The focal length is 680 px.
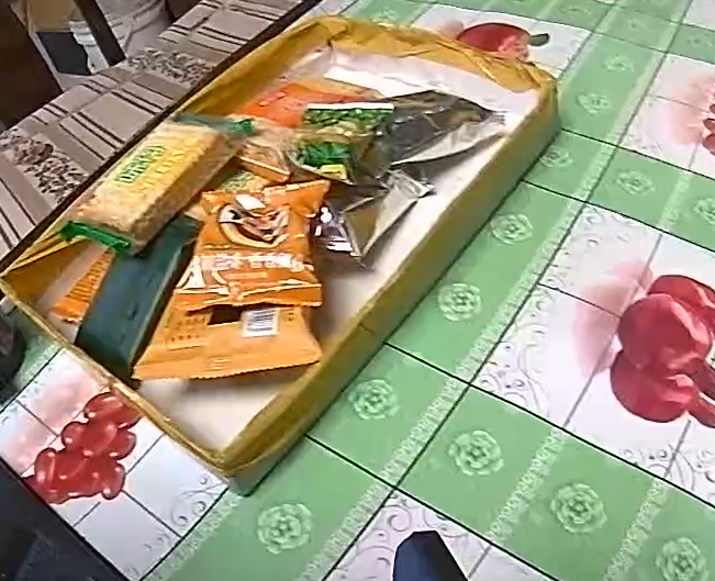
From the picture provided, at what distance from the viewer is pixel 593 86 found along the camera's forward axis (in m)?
0.429

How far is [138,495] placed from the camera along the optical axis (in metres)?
0.279

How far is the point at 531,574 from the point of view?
0.762 feet

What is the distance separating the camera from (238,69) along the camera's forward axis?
1.394 feet

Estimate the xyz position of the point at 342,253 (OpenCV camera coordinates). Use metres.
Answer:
(-0.007, -0.018, 0.319)

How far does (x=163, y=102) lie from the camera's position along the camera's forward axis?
0.886 meters

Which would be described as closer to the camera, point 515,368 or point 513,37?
point 515,368

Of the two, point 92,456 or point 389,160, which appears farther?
point 389,160

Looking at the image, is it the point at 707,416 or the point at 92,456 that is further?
the point at 92,456

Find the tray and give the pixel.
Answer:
(477, 160)

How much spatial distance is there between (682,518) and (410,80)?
325 millimetres

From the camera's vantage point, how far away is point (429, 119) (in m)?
0.375

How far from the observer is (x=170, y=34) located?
1.014 meters

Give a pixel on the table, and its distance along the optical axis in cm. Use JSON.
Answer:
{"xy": [696, 226], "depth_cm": 33.4}

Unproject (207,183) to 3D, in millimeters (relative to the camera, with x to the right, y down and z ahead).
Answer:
(-82, -60, 365)

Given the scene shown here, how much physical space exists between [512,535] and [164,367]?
0.527 ft

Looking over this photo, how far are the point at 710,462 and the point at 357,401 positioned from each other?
0.517ft

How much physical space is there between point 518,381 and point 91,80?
892 millimetres

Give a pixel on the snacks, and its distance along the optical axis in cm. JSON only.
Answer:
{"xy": [235, 237], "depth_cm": 30.5}

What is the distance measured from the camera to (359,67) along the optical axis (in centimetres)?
46.5
